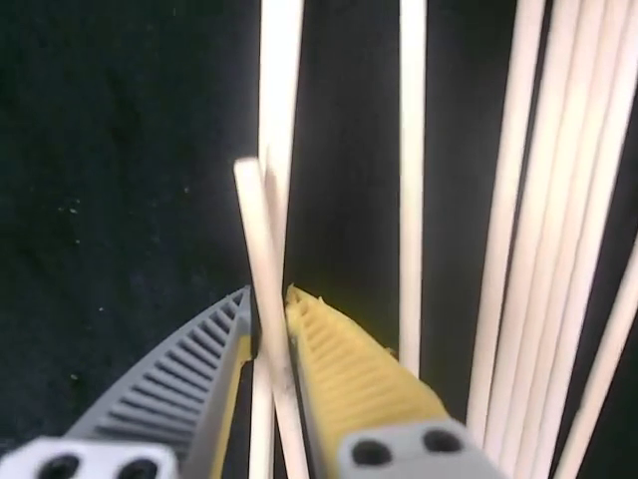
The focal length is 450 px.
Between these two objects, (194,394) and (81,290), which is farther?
(81,290)

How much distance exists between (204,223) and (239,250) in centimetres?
1.2

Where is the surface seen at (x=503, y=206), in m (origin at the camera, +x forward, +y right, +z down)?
(0.128, 0.055, -0.008)

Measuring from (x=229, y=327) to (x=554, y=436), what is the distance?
115 mm

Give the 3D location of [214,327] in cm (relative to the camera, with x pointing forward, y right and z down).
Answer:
(10.7, -2.2, 2.2)

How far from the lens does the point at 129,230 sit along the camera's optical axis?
0.394 ft

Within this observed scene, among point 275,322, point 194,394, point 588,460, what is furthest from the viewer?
point 588,460

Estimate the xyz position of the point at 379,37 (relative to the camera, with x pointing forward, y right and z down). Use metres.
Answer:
(0.115, 0.018, -0.049)

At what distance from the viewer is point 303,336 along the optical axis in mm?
109

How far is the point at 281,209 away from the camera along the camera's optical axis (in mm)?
121

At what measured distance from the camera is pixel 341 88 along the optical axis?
117mm

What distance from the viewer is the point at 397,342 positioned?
0.447 ft

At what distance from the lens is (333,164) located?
0.12m

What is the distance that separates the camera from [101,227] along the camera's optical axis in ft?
0.39

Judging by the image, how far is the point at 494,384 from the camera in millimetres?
142

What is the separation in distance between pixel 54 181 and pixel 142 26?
0.145 feet

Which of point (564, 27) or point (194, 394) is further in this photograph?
point (564, 27)

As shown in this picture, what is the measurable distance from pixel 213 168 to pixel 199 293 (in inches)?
1.38

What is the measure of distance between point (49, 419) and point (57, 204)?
6.3 cm

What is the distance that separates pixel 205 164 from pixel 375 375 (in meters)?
0.07

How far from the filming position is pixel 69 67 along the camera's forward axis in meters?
0.11

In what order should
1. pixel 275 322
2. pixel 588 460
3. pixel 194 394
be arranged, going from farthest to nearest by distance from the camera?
pixel 588 460
pixel 275 322
pixel 194 394

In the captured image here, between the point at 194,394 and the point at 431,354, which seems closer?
the point at 194,394
